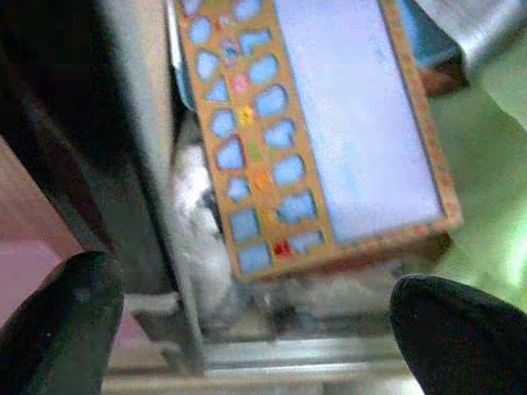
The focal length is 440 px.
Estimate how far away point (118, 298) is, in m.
0.10
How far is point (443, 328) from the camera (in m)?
0.08
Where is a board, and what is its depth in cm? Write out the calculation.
Position in the image: (315, 135)
Edge pixels: (205, 142), (423, 89)
Size in the image = sqrt((423 - 205)^2 + (142 - 89)^2) = 224 px
Actual size ≈ 16.8 cm
Distance from the camera = focal length * actual size / size in the image = 440 * 16.8 / 224 = 33.0 cm
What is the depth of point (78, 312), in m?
0.07
